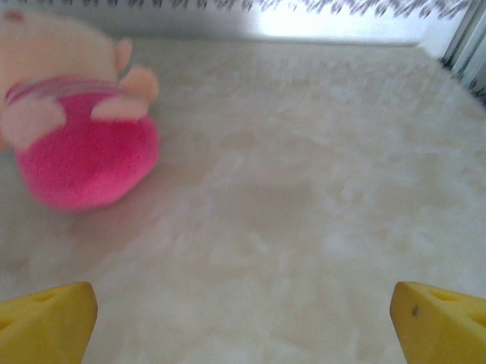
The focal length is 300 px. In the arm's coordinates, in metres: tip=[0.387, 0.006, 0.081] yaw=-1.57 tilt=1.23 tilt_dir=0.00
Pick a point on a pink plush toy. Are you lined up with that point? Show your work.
Pink plush toy: pixel (83, 152)
Going straight down, the gripper lands at: (242, 362)
Error right in the image ≈ -0.090 m
Error up in the image ≈ 0.090 m
Image right, in the arm's axes = (cos(yaw), sin(yaw)) = (cos(-1.57), sin(-1.57)) = (0.001, -1.000)
Image up, in the arm's axes = (-sin(yaw), cos(yaw)) = (1.000, 0.001)
Move = error right × image right + error up × image up = -0.090 × (0.001, -1.000) + 0.090 × (1.000, 0.001) = (0.090, 0.090) m
Goal = tip + move = (0.387, 0.006) + (0.090, 0.090) = (0.477, 0.096) m
Distance to move = √(0.090² + 0.090²) = 0.127 m
Lined up (within 0.02 m)? 0.127 ≥ 0.02, so no
